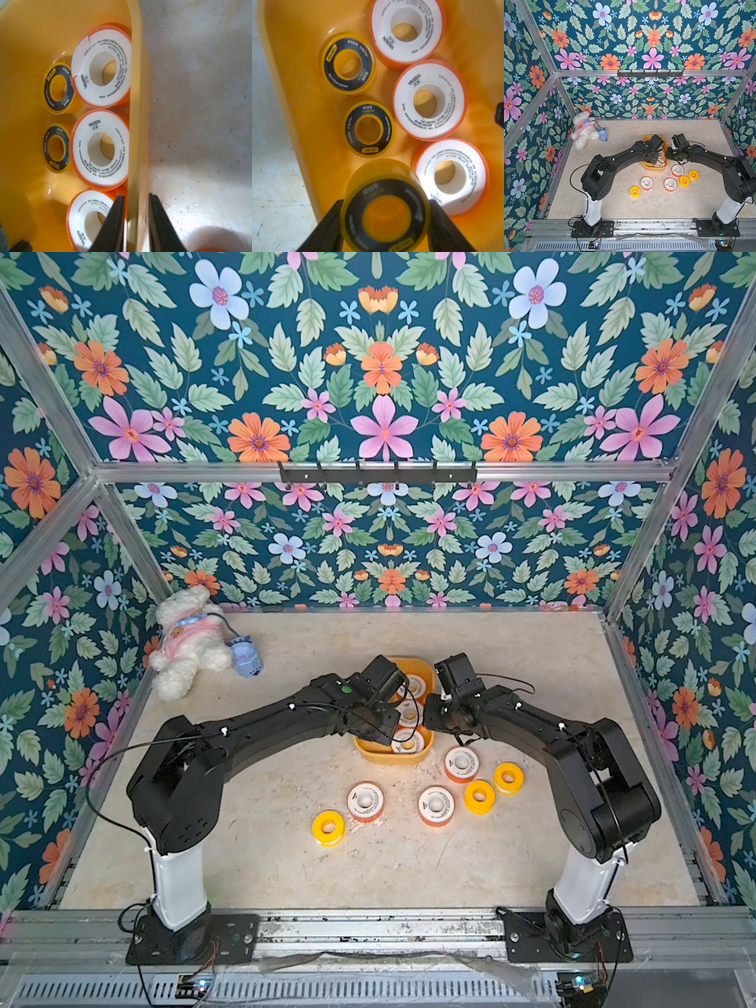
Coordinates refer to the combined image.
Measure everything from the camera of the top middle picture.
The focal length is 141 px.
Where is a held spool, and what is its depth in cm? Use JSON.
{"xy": [385, 220], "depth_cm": 7.9}
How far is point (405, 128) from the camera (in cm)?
13.7
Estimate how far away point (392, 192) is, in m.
0.07
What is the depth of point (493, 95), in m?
0.12
